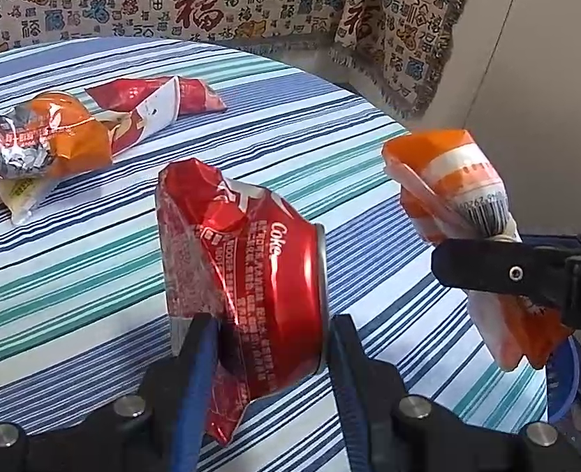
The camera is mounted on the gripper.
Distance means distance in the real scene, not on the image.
(1) Now find how far the spot at pixel (523,288) is from the spot at pixel (359,278).
Solution: ~148mm.
(2) Is the spot at pixel (172,36) nearer the camera than the spot at pixel (170,215), or is it the reverse?
Solution: The spot at pixel (170,215).
(3) Guess how far the spot at pixel (81,327) is from the lens.
Solution: ~207mm.
(4) how about the spot at pixel (33,12), is it farther than 2000mm from the camera
True or false?
Solution: False.
(5) depth from camera for the spot at pixel (523,288)
Solution: ~128mm.
